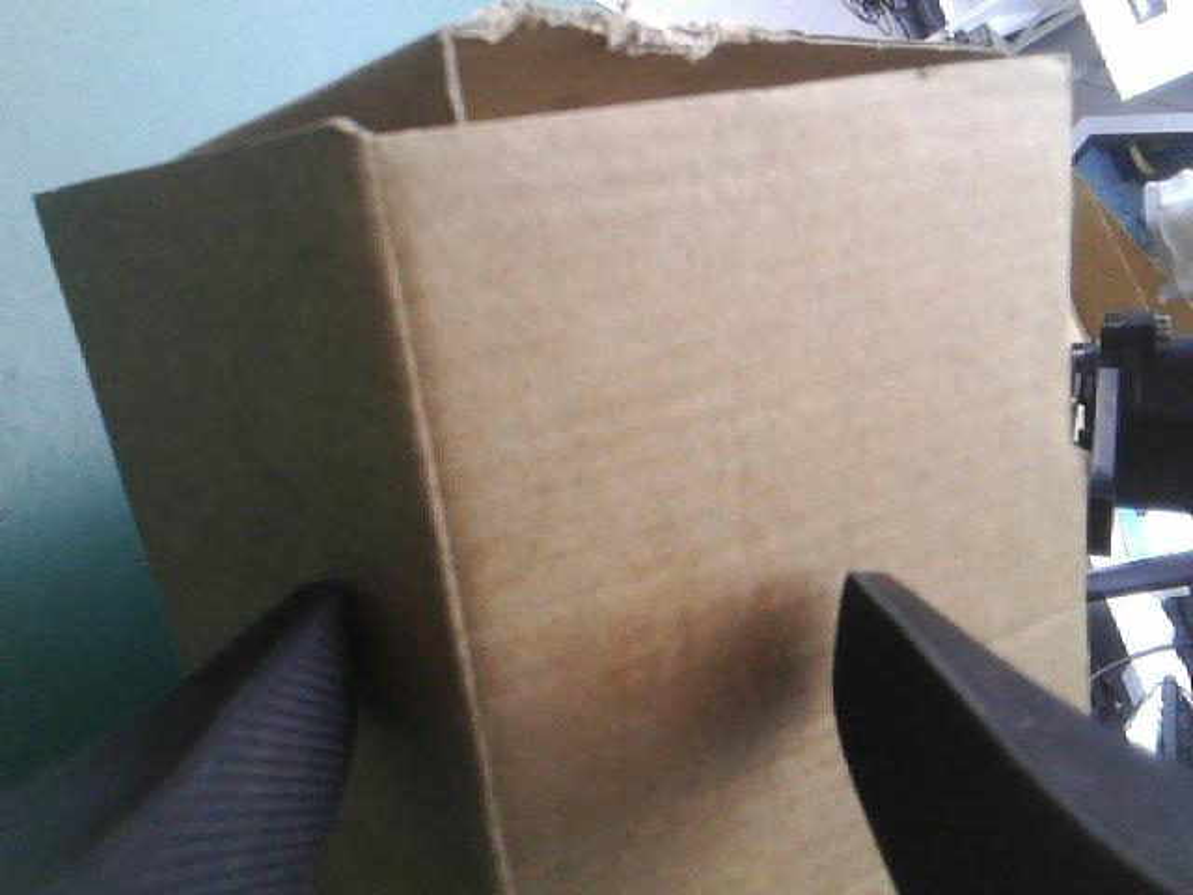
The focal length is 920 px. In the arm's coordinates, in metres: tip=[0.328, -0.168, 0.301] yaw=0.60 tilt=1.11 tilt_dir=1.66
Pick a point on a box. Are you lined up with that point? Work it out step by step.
Box: pixel (470, 344)
Where the gripper would land if lowered straight down: (601, 643)
Error right in the picture ≈ -0.036 m
Error up in the picture ≈ 0.022 m
Picture right, in the arm's axes = (cos(yaw), sin(yaw)) = (cos(0.60), sin(0.60)) = (0.825, 0.565)
Picture up, in the arm's axes = (-sin(yaw), cos(yaw)) = (-0.565, 0.825)
Move = error right × picture right + error up × picture up = -0.036 × (0.825, 0.565) + 0.022 × (-0.565, 0.825) = (-0.042, -0.002) m
Target = tip + move = (0.328, -0.168) + (-0.042, -0.002) = (0.286, -0.170) m
Length of the move = √((-0.042)² + (-0.002)²) = 0.042 m
Lined up (within 0.02 m)? 0.042 ≥ 0.02, so no
